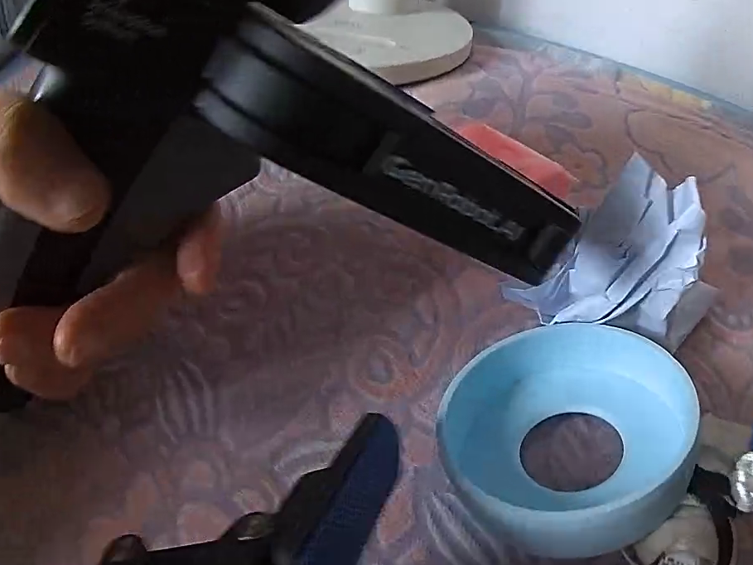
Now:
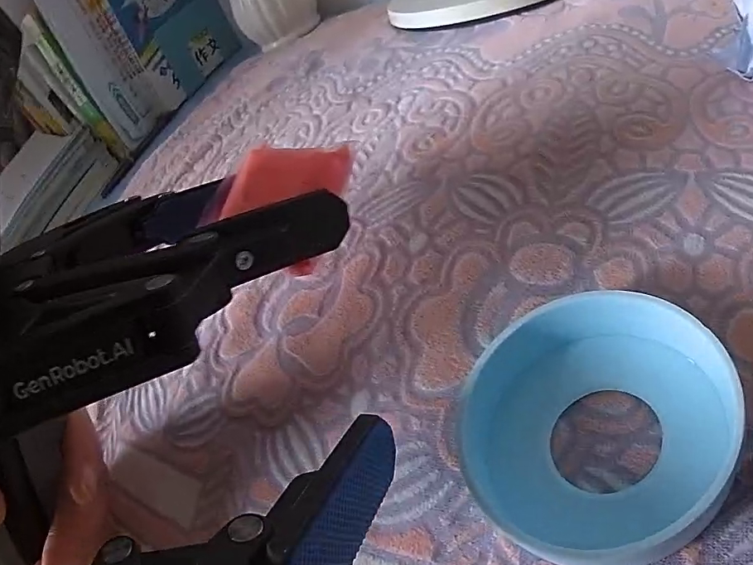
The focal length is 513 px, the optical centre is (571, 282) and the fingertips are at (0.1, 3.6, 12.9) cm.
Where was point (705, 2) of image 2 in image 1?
[568, 159]
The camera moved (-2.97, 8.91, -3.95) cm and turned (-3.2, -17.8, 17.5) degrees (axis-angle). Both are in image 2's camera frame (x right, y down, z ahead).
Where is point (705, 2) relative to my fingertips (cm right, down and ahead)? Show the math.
In image 1: (568, 159)
Lens distortion: too large to triangulate
Estimated depth ~ 26.7 cm
Right of the camera ~ 8.0 cm
Down from the camera ~ -16.8 cm
Offset = (right, down, depth) - fingertips = (8.0, -16.8, 26.7) - (0.1, 3.6, 12.9) = (7.9, -20.4, 13.8) cm
If I closed now, would that point be between the fingertips? no
